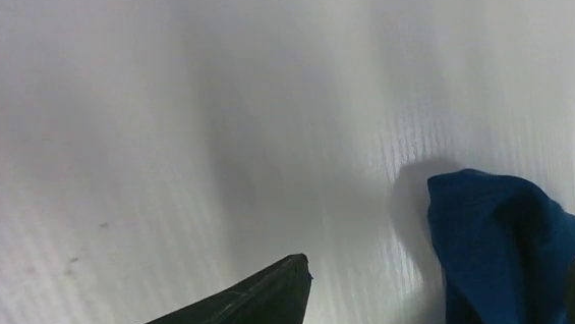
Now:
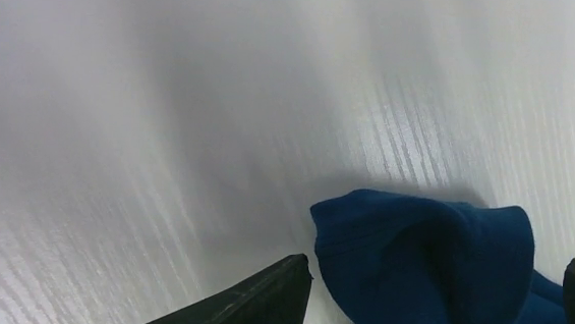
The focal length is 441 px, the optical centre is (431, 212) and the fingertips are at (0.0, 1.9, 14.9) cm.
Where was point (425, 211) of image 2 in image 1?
[521, 188]
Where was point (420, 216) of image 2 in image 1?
[517, 192]
